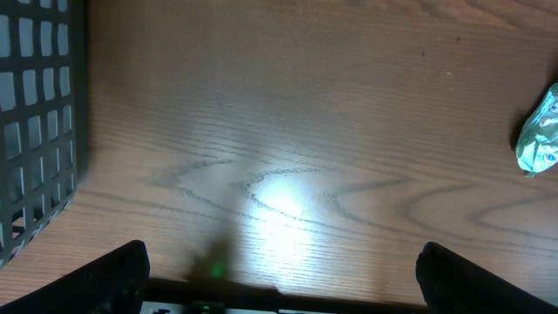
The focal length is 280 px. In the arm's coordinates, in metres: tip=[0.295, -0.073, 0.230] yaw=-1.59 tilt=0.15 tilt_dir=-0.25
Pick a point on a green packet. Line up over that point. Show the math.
Green packet: at (540, 131)
Spot straight below the gripper: (273, 122)
Gap right in the picture: about 0.295 m
Gap up in the picture: about -0.003 m
Picture right, in the arm's axes = (cos(yaw), sin(yaw)) = (cos(-1.59), sin(-1.59)) = (-0.019, -1.000)
Picture up, in the arm's axes = (-sin(yaw), cos(yaw)) = (1.000, -0.019)
Move = gap right * picture right + gap up * picture up = 0.295 * (-0.019, -1.000) + (-0.003) * (1.000, -0.019) = (-0.009, -0.295) m
Goal = tip + move = (0.295, -0.073) + (-0.009, -0.295) = (0.286, -0.368) m
Distance to move = sqrt((-0.009)^2 + (-0.295)^2) = 0.295 m
Lined up before the move (within 0.02 m)? 0.295 >= 0.02, so no
